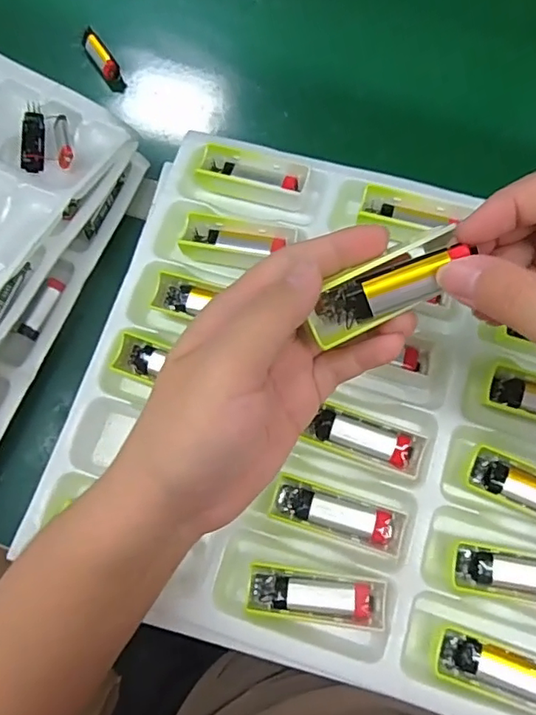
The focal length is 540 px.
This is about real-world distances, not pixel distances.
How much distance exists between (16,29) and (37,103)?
20.6 cm

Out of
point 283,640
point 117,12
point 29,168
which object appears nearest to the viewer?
point 283,640

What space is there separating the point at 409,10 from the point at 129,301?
56.8 cm

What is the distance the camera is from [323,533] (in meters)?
0.324

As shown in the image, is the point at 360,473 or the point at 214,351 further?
the point at 360,473

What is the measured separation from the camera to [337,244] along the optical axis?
24.3 centimetres

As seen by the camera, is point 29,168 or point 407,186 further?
point 29,168

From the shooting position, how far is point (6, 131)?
0.461 meters

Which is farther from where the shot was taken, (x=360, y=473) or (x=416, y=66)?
(x=416, y=66)

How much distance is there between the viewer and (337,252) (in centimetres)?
24.3

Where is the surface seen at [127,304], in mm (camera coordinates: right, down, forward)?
(-95, -36, 366)

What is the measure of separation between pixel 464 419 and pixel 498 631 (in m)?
0.125

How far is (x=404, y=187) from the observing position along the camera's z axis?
0.380 metres

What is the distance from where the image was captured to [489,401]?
337 mm

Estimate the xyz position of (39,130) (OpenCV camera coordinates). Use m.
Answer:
(-0.195, -0.194, 0.464)

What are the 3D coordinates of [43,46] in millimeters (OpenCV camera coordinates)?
(-247, -341, 597)

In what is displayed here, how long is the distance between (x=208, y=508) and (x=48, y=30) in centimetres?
60.8

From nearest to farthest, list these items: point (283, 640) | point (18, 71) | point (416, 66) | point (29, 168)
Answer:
point (283, 640) → point (29, 168) → point (18, 71) → point (416, 66)

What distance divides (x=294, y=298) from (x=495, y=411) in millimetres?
191

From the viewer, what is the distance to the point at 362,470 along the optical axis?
33.2 cm

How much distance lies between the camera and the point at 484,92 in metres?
0.715

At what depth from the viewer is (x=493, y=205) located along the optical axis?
0.215 m

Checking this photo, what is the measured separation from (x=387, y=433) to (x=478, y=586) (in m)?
0.099
